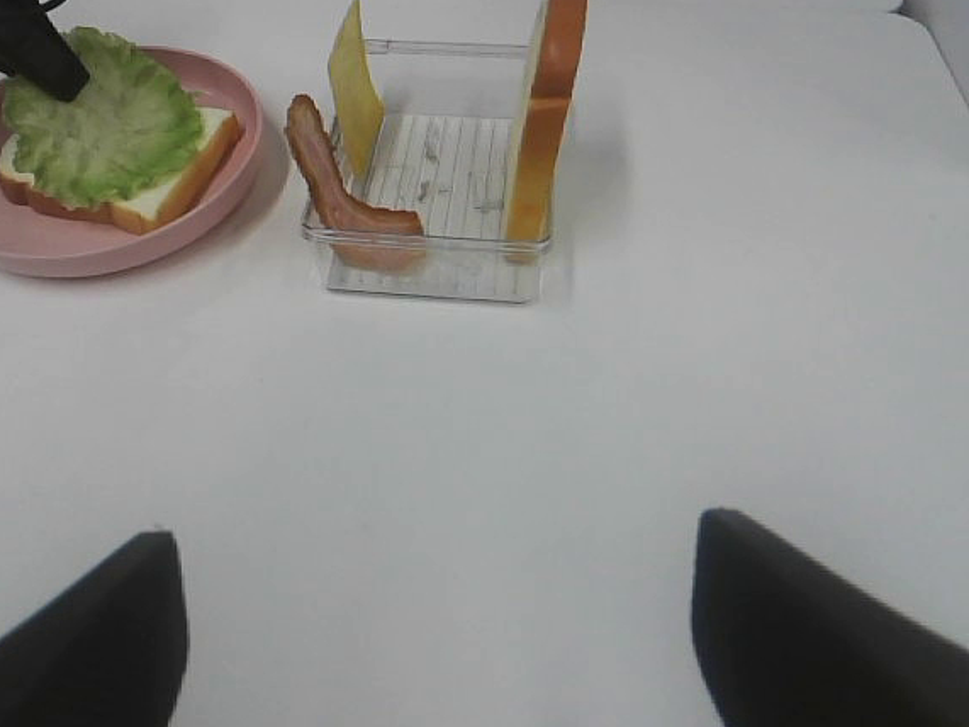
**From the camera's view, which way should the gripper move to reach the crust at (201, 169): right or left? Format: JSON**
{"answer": "left"}

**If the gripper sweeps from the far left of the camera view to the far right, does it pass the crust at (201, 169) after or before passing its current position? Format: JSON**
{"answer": "before"}

